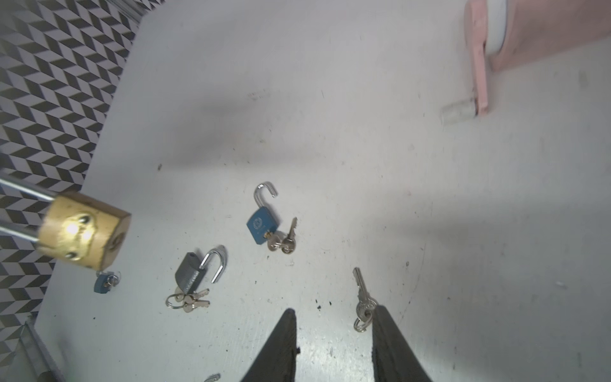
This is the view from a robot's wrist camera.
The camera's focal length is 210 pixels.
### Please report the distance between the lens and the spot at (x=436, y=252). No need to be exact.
Approximately 5 inches.

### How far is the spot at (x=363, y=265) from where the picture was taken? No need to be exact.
Approximately 6 inches.

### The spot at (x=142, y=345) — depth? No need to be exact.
Approximately 10 inches.

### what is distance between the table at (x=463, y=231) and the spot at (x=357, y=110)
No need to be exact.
Approximately 5 inches.

